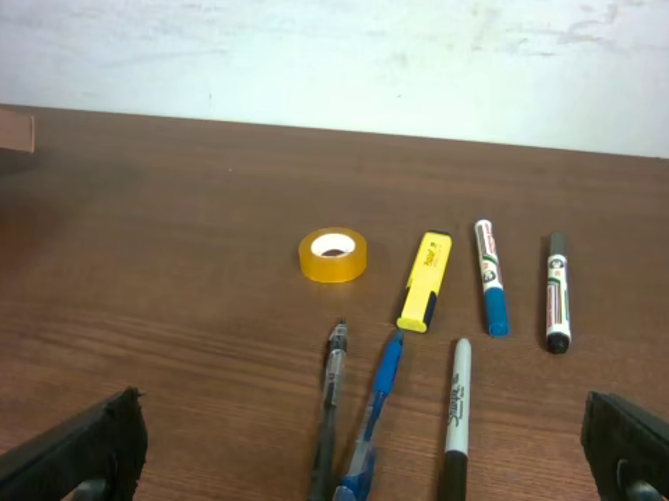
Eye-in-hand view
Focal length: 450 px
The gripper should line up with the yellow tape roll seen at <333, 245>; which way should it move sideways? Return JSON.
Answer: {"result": "left"}
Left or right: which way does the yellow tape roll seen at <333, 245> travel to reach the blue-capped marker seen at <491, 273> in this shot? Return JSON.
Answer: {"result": "right"}
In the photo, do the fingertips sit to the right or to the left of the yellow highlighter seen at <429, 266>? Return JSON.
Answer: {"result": "left"}
